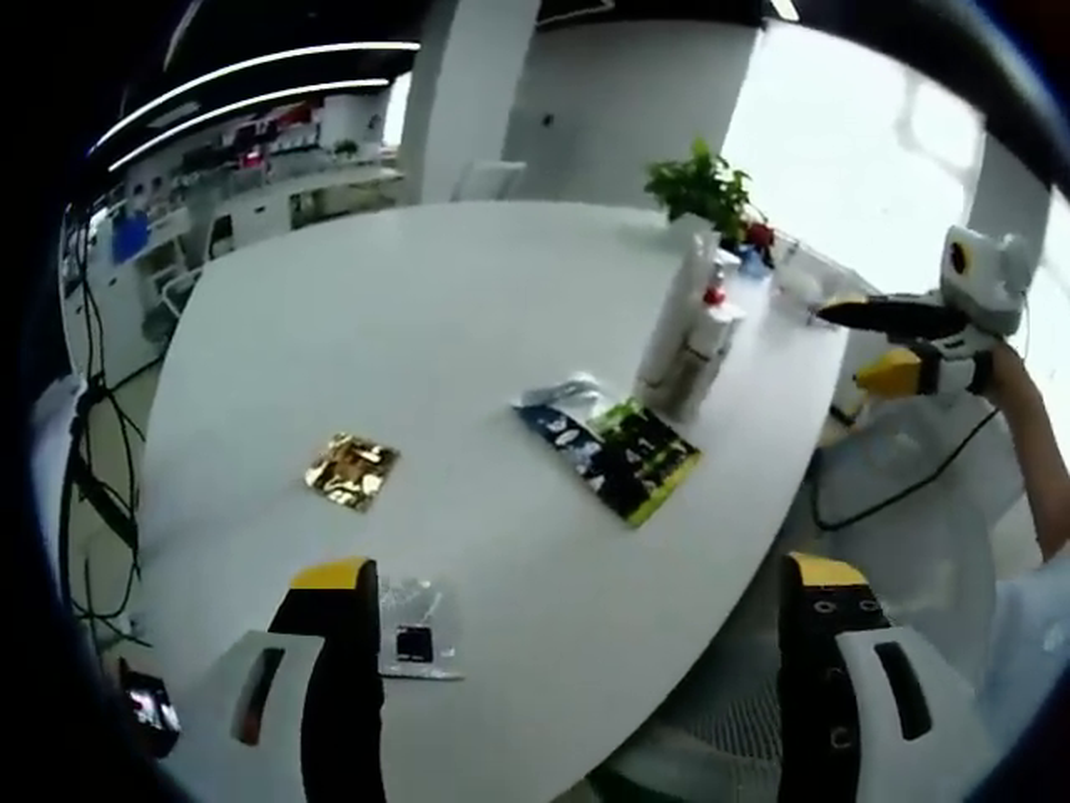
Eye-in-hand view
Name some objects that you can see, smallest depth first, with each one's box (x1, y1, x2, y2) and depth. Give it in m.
- clear plastic bag: [380, 577, 463, 681]; 0.174 m
- gold foil packet: [304, 433, 400, 512]; 0.235 m
- white bottle: [634, 231, 719, 408]; 0.277 m
- white bottle: [657, 303, 744, 423]; 0.310 m
- green potted plant: [644, 137, 749, 251]; 0.891 m
- white chair: [451, 161, 527, 202]; 1.071 m

